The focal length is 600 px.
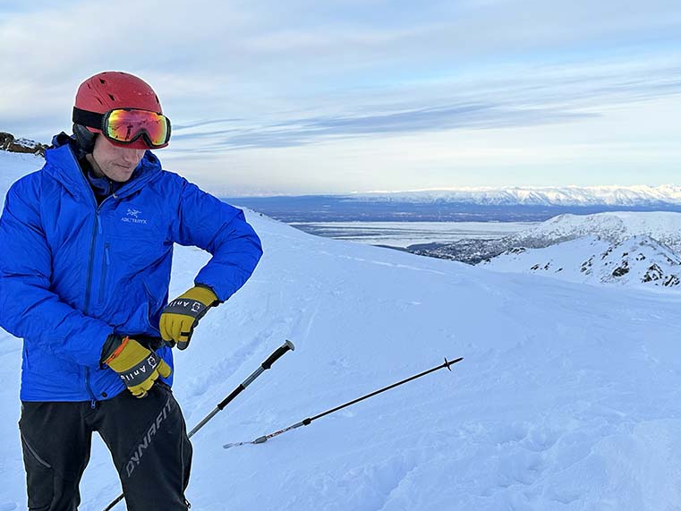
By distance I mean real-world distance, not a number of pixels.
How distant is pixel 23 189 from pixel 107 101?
1.96 feet

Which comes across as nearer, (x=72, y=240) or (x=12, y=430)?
(x=72, y=240)

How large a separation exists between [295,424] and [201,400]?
59.3 inches

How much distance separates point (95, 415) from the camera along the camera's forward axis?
318cm

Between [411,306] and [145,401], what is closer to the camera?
[145,401]

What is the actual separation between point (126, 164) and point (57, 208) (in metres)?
0.40

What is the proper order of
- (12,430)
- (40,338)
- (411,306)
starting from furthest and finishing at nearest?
(411,306) > (12,430) > (40,338)

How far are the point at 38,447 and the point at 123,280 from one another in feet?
3.13

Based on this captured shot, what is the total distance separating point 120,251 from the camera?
3138 mm

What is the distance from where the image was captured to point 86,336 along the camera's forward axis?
9.32ft

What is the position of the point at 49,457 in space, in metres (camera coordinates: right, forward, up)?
(-1.50, 3.16, -1.04)

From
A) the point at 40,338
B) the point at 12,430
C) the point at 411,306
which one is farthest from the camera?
the point at 411,306

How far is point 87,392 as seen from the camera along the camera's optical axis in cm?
312

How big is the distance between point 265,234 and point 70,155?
17004mm

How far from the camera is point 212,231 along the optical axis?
11.4ft

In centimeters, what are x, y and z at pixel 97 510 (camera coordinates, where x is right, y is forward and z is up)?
(-193, 490, -203)

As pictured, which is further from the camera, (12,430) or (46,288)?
(12,430)

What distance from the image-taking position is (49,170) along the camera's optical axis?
307 cm

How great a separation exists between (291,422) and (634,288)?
15425mm

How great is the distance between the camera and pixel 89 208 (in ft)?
10.0

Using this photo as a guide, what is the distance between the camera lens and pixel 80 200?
120 inches

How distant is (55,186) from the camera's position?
10.0 ft

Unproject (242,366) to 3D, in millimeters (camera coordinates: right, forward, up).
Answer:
(-1342, 8377, -1525)
